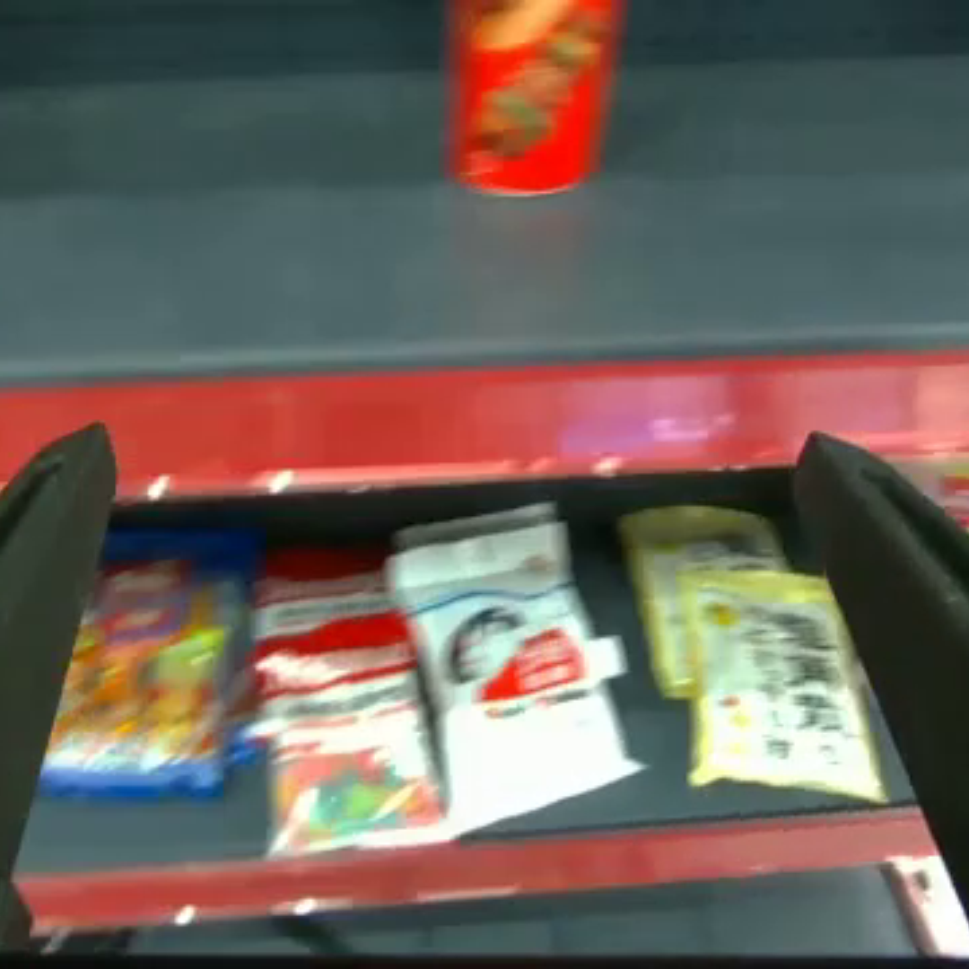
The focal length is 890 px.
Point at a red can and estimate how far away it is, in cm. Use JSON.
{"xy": [536, 92], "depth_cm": 37.8}
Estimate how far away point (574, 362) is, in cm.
31.7
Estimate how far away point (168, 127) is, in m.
0.48
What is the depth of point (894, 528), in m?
0.11
